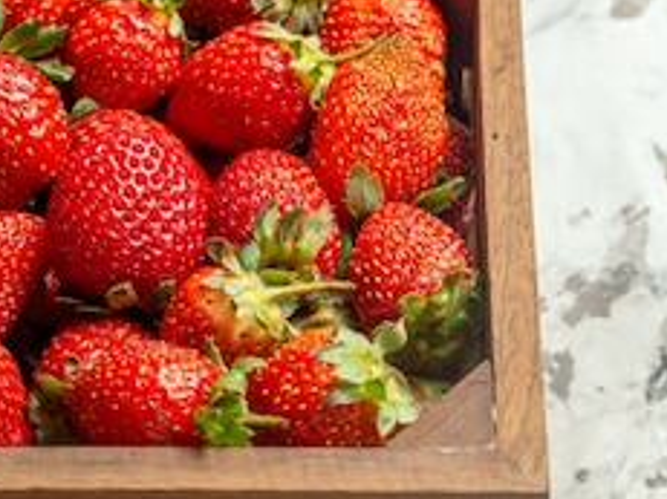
### In the real world, how wide is the red strawberry @ (125, 209)? No need to be exact.
Roughly 0.03m.

### Guess how far the red strawberry @ (125, 209) is from the lens. No need to be exact.
Estimated at 0.74m.

